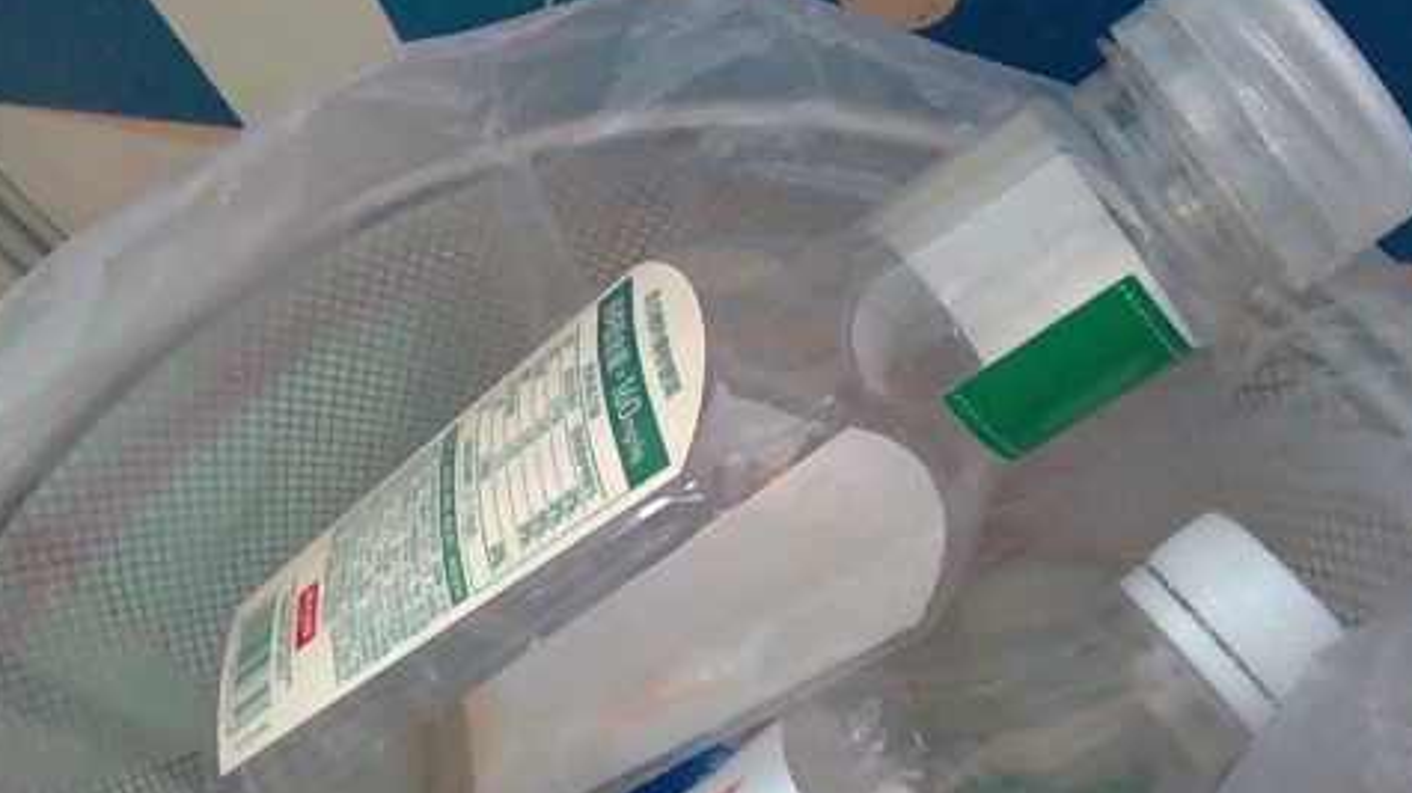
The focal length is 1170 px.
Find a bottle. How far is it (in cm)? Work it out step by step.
Pixel: (720, 497)
Edge pixels: (220, 753), (1398, 113)
Apparent size = √((1398 - 220)² + (753 - 113)²) = 1341 px
Actual size ≈ 19.4 cm
Distance from the camera = focal length × actual size / apparent size = 1170 × 19.4 / 1341 = 16.9 cm
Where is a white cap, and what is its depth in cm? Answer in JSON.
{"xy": [1255, 66], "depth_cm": 13.3}
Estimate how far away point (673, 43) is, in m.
0.20
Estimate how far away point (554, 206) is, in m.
0.22
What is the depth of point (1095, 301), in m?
0.14
